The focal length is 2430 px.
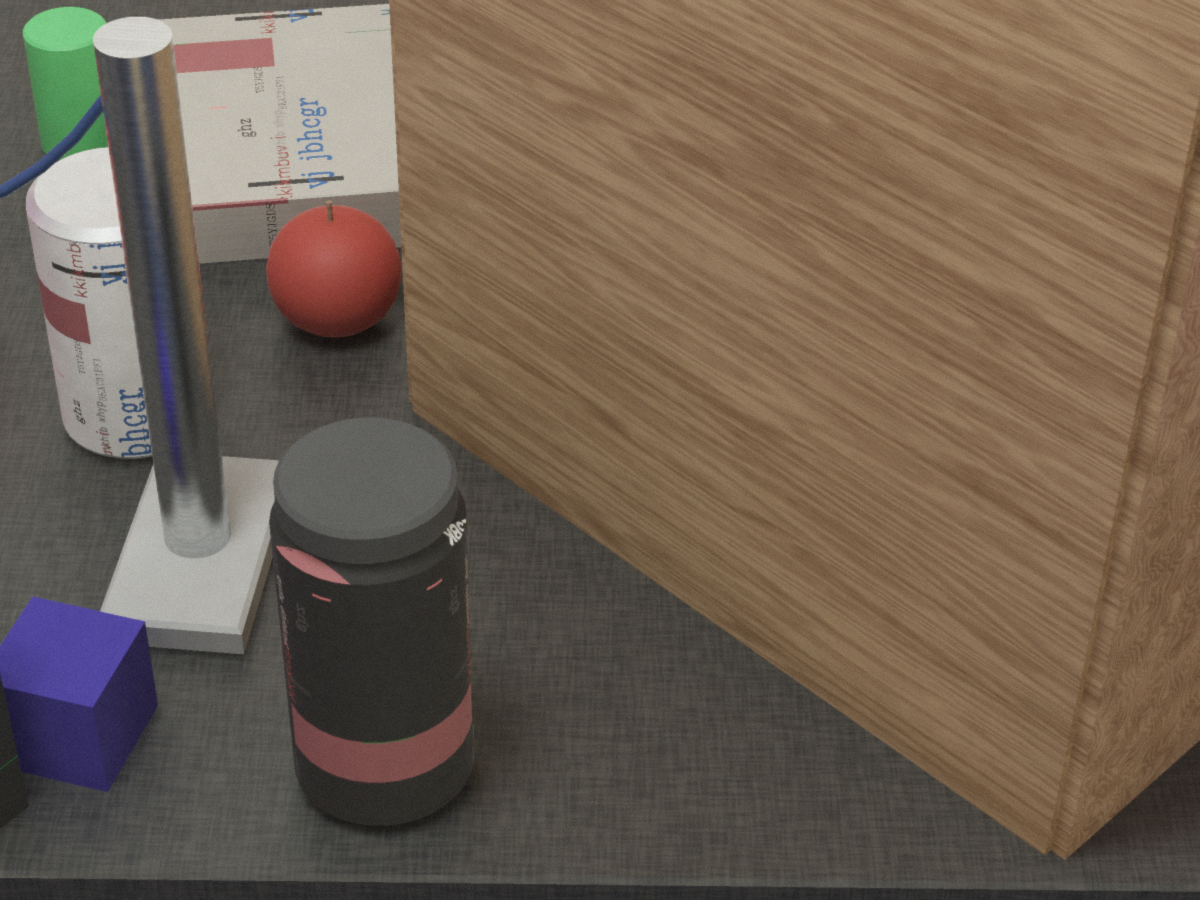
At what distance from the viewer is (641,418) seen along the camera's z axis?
94.9 cm

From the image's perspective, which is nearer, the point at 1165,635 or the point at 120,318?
the point at 1165,635

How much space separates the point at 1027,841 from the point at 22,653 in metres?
0.376

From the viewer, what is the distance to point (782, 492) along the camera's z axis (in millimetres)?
904

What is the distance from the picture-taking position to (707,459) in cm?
93.0

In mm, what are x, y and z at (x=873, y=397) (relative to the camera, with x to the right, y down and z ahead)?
(94, -18, 841)

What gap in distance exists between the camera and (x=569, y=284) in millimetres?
943

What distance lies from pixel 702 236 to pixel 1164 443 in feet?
0.624

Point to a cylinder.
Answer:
[64,75]

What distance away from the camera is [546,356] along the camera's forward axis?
978 millimetres

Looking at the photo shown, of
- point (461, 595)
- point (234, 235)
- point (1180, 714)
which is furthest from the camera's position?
point (234, 235)

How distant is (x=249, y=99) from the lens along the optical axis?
3.949 feet

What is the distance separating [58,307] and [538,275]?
0.204 metres

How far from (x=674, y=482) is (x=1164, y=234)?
28.9 cm

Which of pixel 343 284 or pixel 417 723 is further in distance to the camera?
pixel 343 284

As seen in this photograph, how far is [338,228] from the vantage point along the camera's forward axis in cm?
108.5

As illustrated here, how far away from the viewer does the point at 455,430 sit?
1057 mm

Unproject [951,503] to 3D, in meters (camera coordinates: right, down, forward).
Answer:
(0.121, 0.018, 0.836)

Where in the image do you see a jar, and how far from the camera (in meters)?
(374,619), 0.820 meters
